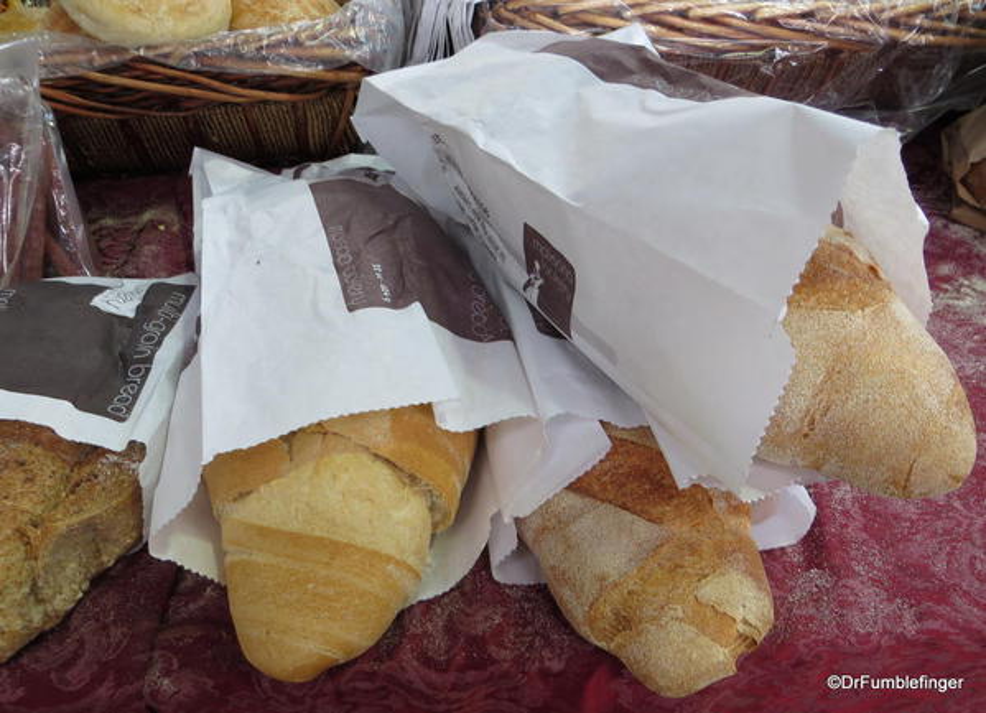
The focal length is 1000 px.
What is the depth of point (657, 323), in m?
0.467
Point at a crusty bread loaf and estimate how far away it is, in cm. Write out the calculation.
Location: (331, 532)
Opposite edges: (242, 647), (430, 407)
Size in the image = √((430 - 242)² + (647 - 407)²) = 305 px
Physical size ≈ 14.4 cm
Depth = focal length × physical size / size in the image = 1000 × 14.4 / 305 = 47.2 cm
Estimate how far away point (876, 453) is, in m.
0.452
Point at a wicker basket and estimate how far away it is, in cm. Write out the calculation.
Location: (199, 116)
Opposite edges: (58, 119), (351, 112)
Size in the image = √((351 - 58)² + (119 - 112)²) = 293 px
Physical size ≈ 21.8 cm
Depth = focal length × physical size / size in the image = 1000 × 21.8 / 293 = 74.4 cm
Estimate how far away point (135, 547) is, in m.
0.543
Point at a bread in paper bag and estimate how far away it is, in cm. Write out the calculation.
Location: (695, 251)
Opposite edges: (409, 68), (972, 448)
Size in the image = √((972 - 409)² + (448 - 68)²) = 679 px
Physical size ≈ 31.5 cm
Depth = focal length × physical size / size in the image = 1000 × 31.5 / 679 = 46.4 cm
